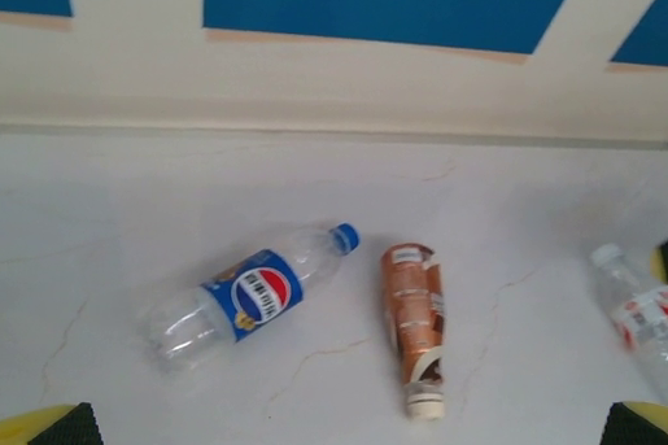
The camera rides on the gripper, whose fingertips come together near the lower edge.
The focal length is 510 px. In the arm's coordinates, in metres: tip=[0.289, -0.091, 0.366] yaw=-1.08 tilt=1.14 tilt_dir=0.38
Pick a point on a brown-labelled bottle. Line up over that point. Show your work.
Brown-labelled bottle: at (414, 324)
Where the gripper would land: below the picture
Gap right in the picture ≈ 0.134 m
Gap up in the picture ≈ 0.203 m
Picture right, in the arm's axes = (cos(yaw), sin(yaw)) = (cos(-1.08), sin(-1.08)) = (0.471, -0.882)
Picture up, in the arm's axes = (-sin(yaw), cos(yaw)) = (0.882, 0.471)
Move = gap right × picture right + gap up × picture up = 0.134 × (0.471, -0.882) + 0.203 × (0.882, 0.471) = (0.242, -0.023) m
Target = tip + move = (0.289, -0.091) + (0.242, -0.023) = (0.531, -0.114) m
Distance to move = √(0.242² + (-0.023)²) = 0.243 m
Lined up already (within 0.02 m)? 0.243 ≥ 0.02, so no
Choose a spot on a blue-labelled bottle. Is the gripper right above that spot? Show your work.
Blue-labelled bottle: at (248, 299)
Where the gripper would land: below the picture
Gap right in the picture ≈ -0.018 m
Gap up in the picture ≈ 0.207 m
Picture right, in the arm's axes = (cos(yaw), sin(yaw)) = (cos(-1.08), sin(-1.08)) = (0.471, -0.882)
Picture up, in the arm's axes = (-sin(yaw), cos(yaw)) = (0.882, 0.471)
Move = gap right × picture right + gap up × picture up = -0.018 × (0.471, -0.882) + 0.207 × (0.882, 0.471) = (0.174, 0.113) m
Target = tip + move = (0.289, -0.091) + (0.174, 0.113) = (0.463, 0.022) m
Distance to move = √(0.174² + 0.113²) = 0.207 m
Lined up (within 0.02 m)? 0.207 ≥ 0.02, so no
